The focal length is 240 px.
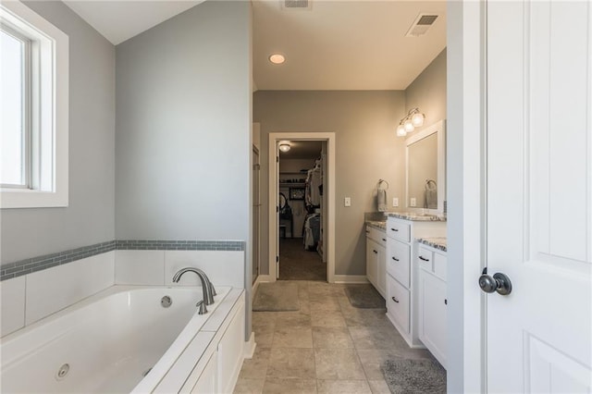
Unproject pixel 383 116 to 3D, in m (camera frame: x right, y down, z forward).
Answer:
(1.18, -1.08, 3.29)

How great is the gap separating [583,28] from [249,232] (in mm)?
1725

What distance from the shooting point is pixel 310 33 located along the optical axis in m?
2.18

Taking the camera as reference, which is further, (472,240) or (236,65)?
(236,65)

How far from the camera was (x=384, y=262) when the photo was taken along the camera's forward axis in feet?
8.75

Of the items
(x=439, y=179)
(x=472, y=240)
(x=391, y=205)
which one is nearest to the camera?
(x=472, y=240)

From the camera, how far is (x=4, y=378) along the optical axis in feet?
3.22

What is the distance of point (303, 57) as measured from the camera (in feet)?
8.39

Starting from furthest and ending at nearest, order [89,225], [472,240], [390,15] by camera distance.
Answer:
[390,15]
[89,225]
[472,240]

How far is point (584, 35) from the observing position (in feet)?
1.78

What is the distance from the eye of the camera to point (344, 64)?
268 centimetres

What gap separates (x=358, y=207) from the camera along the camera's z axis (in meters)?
3.33

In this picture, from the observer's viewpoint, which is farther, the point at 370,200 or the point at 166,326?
the point at 370,200

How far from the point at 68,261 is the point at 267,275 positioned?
2.22m

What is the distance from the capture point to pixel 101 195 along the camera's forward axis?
1.71 m

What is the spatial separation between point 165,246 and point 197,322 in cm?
75

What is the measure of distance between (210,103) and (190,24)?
0.61 meters

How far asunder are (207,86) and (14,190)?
4.02ft

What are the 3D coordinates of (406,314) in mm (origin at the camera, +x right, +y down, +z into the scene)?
(894, 954, 1977)

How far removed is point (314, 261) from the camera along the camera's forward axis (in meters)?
4.56

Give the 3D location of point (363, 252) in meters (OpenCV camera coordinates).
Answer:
(0.93, 0.76, 3.33)

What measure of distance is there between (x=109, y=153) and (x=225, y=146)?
0.83 metres
